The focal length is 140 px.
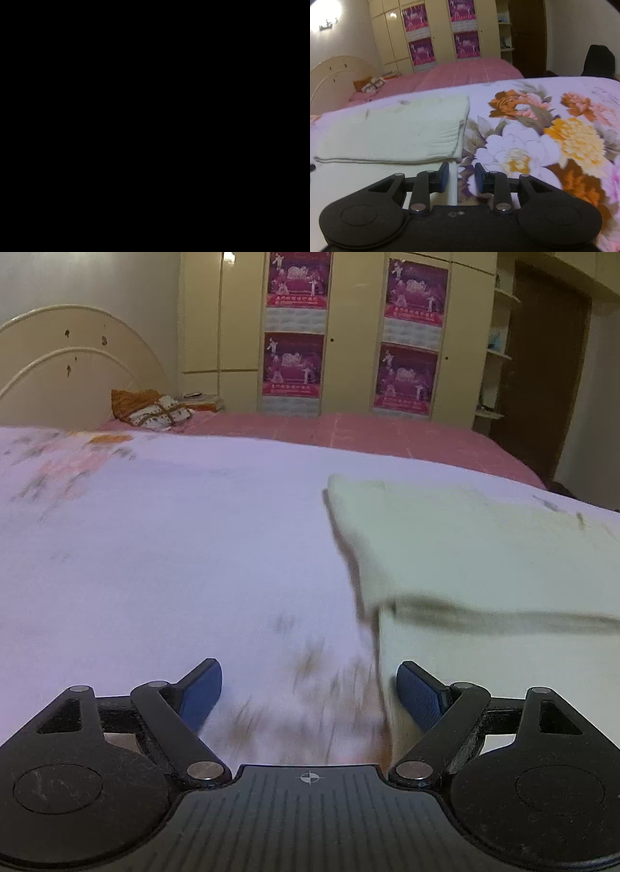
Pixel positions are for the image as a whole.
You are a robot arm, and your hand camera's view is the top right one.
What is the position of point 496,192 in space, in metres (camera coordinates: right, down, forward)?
(0.017, 0.035, 0.071)

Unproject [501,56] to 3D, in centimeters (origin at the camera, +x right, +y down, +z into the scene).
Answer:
(69.2, -131.1, 248.4)

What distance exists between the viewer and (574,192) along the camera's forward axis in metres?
0.12

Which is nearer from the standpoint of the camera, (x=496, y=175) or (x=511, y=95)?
(x=496, y=175)

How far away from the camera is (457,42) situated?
209.7cm

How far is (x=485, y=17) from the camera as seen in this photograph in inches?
72.67

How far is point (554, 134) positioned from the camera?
0.636ft

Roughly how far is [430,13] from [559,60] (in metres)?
2.62

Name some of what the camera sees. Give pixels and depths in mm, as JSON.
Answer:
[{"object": "floral bedspread", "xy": [562, 135], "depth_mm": 189}]

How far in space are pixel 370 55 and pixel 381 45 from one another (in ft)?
1.08

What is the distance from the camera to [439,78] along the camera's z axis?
1330 mm

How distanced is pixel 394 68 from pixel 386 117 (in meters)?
2.44

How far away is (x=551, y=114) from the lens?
235mm

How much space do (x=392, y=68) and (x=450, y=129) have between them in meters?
2.59

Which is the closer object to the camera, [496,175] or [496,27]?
[496,175]

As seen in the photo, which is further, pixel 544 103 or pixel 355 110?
pixel 355 110

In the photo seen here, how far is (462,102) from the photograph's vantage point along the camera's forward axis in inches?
11.78

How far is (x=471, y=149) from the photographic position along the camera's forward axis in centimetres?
19.6
